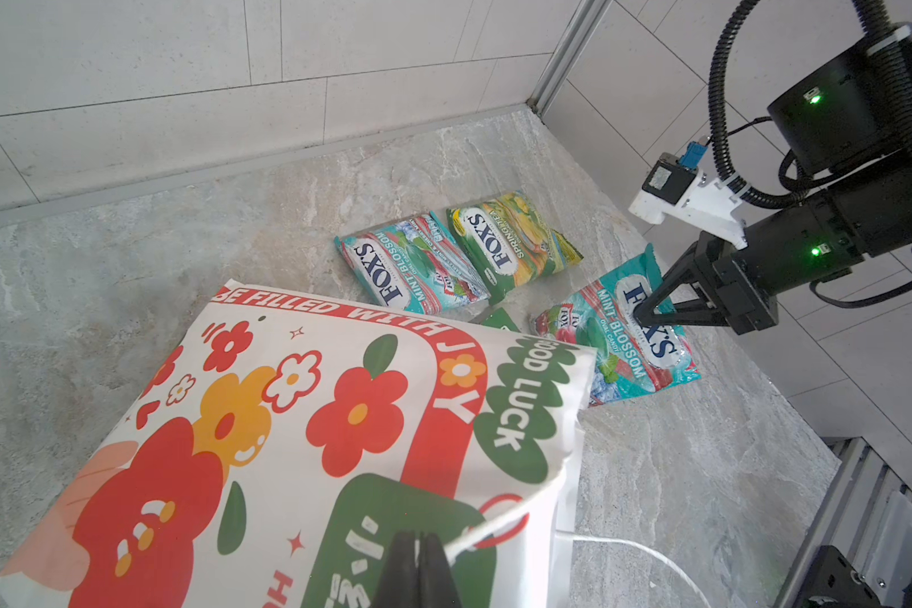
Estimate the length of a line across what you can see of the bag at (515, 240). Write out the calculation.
True size ≈ 12.3 cm
Edge pixels: (495, 198), (534, 278)
Size in pixels = √((534 − 495)² + (278 − 198)²) = 89 px
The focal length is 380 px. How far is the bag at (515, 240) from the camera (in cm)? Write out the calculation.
Distance from the camera = focal length × true size / size in pixels = 380 × 12.3 / 89 = 52.5 cm
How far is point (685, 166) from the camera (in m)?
0.336
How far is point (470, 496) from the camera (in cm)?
13.1
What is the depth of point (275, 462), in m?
0.173
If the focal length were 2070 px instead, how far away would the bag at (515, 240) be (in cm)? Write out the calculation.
Distance from the camera = focal length × true size / size in pixels = 2070 × 12.3 / 89 = 286.1 cm
